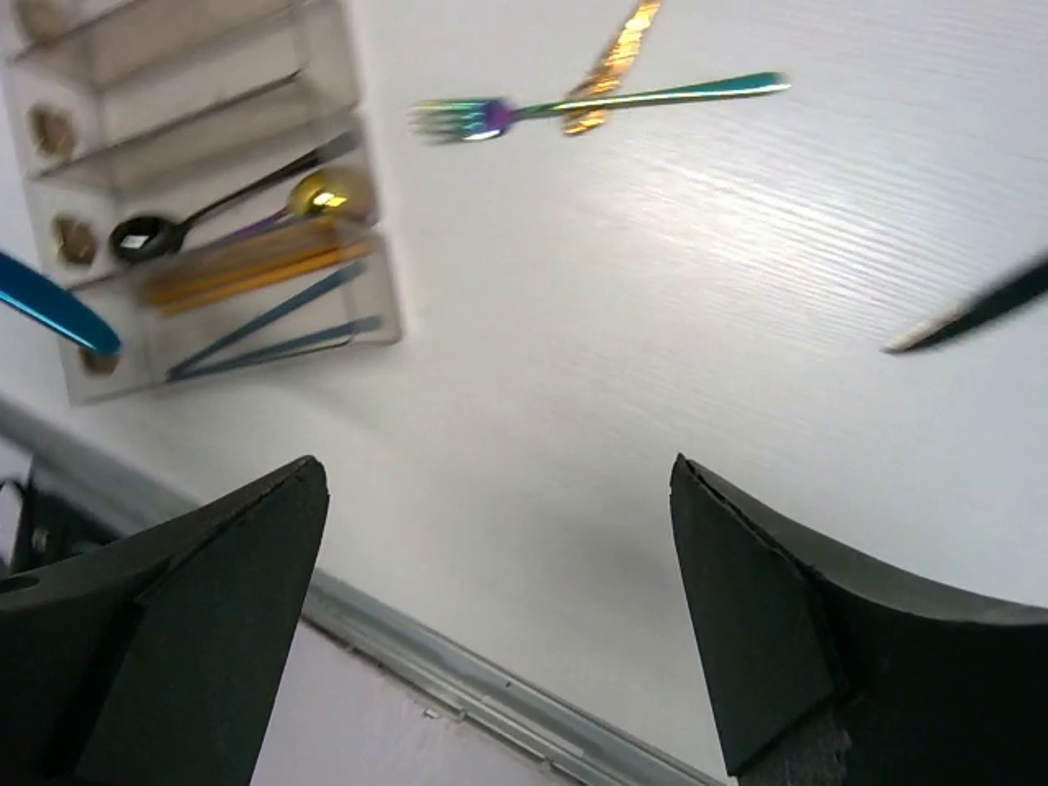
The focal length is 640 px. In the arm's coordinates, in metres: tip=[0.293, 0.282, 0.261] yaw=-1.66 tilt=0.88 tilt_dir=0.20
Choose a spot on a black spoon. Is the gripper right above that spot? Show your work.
Black spoon: at (143, 238)
Where the gripper would land: (646, 410)
Gap right in the image ≈ -0.359 m
Gap up in the image ≈ 0.115 m
Image right, in the arm's axes = (cos(yaw), sin(yaw)) = (cos(-1.66), sin(-1.66)) = (-0.089, -0.996)
Image up, in the arm's axes = (-sin(yaw), cos(yaw)) = (0.996, -0.089)
Move = gap right · image right + gap up · image up = -0.359 · (-0.089, -0.996) + 0.115 · (0.996, -0.089) = (0.146, 0.347) m
Goal = tip + move = (0.293, 0.282) + (0.146, 0.347) = (0.439, 0.629) m
Length of the move = √(0.146² + 0.347²) = 0.376 m
Lined up (within 0.02 m)? 0.376 ≥ 0.02, so no
